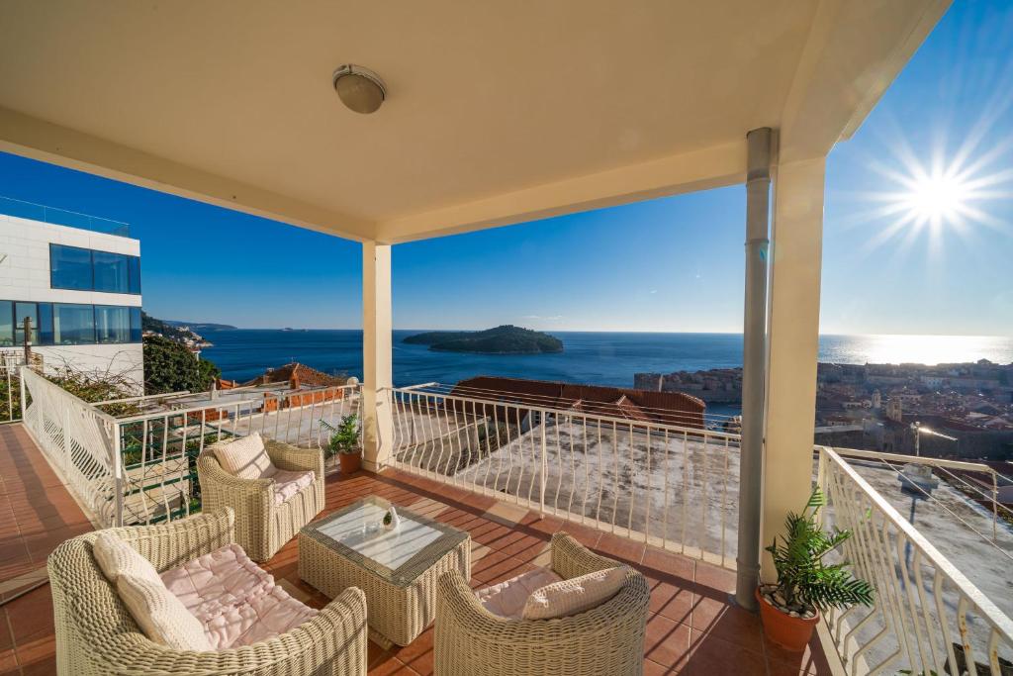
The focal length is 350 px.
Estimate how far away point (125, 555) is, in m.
1.232
